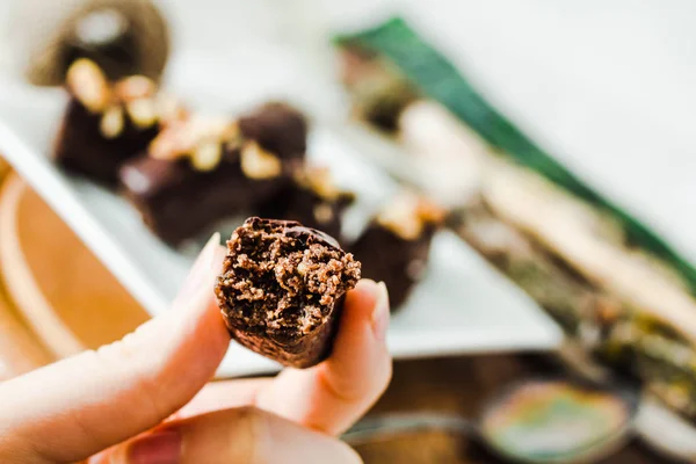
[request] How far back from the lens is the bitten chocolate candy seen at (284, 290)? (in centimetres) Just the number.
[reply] 14.6
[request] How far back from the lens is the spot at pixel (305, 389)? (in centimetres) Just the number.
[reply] 17.9
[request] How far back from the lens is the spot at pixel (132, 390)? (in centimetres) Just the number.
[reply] 15.1
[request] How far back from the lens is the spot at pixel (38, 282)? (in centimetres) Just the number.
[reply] 21.1
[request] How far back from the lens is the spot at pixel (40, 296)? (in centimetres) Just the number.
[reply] 20.7
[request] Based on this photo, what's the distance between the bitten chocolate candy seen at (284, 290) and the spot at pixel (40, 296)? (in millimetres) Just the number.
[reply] 88
